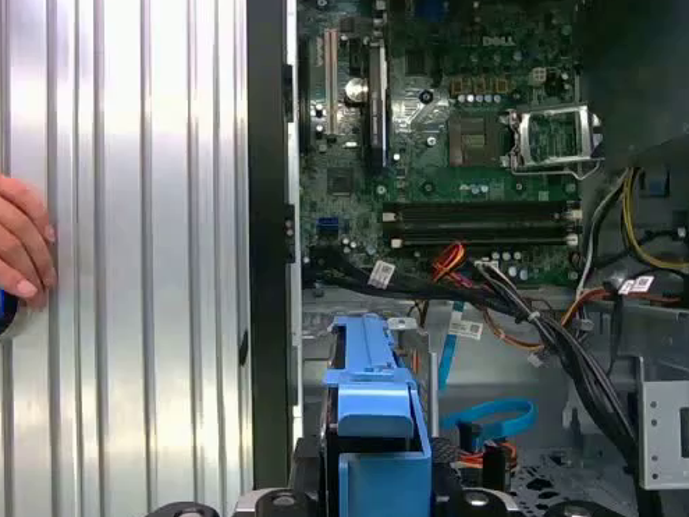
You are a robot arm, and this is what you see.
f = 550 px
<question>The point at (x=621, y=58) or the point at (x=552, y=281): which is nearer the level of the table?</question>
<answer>the point at (x=552, y=281)</answer>
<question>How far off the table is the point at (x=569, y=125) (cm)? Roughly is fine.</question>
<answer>roughly 2 centimetres</answer>
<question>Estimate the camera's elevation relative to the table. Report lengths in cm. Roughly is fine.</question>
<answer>roughly 47 centimetres</answer>
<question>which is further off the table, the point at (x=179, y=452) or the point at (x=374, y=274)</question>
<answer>the point at (x=374, y=274)</answer>
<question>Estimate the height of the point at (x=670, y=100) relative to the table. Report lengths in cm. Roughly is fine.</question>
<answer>roughly 13 centimetres</answer>
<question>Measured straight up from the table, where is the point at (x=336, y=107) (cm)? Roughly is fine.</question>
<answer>roughly 3 centimetres</answer>
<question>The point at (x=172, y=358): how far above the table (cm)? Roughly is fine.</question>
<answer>roughly 0 centimetres</answer>
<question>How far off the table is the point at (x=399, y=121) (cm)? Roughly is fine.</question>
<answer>roughly 2 centimetres</answer>
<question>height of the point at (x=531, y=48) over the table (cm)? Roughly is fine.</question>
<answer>roughly 2 centimetres</answer>
